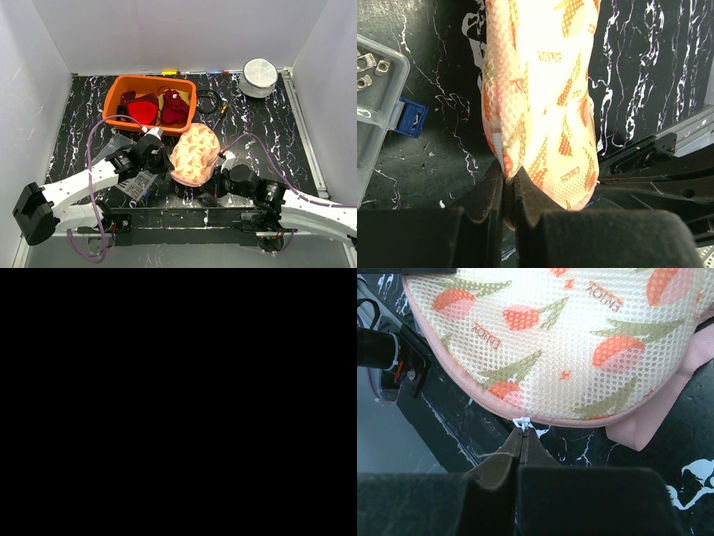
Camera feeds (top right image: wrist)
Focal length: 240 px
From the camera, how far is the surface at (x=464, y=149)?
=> The range from the camera to the surface at (x=464, y=149) is 0.239 metres.
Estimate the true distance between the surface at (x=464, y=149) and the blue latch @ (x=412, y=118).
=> The surface at (x=464, y=149) and the blue latch @ (x=412, y=118) are 0.072 metres apart.
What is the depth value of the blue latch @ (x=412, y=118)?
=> The depth of the blue latch @ (x=412, y=118) is 0.176 metres.
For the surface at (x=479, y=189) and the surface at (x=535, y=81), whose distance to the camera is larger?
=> Ranking the surface at (x=479, y=189) and the surface at (x=535, y=81) by depth, the farther comes out as the surface at (x=535, y=81).
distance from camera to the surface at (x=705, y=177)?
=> The depth of the surface at (x=705, y=177) is 0.200 metres.
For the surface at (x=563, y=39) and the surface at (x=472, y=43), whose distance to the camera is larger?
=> Given the surface at (x=563, y=39) and the surface at (x=472, y=43), the farther one from the lens is the surface at (x=472, y=43).
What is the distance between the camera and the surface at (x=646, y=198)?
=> Looking through the camera, the surface at (x=646, y=198) is about 0.225 metres away.
